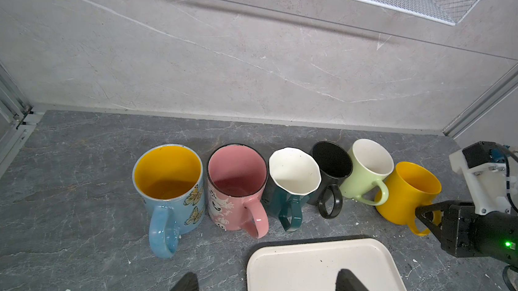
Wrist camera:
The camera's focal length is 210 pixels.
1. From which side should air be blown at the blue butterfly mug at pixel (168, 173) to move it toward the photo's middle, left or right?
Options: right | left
left
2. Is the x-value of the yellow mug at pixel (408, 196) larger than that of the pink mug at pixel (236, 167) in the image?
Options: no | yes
yes
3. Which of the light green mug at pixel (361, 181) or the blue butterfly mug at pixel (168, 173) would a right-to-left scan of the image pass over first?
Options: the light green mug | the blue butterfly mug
the light green mug
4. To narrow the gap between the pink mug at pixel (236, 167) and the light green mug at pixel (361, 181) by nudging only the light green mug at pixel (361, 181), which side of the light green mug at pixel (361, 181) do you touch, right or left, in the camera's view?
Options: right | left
right
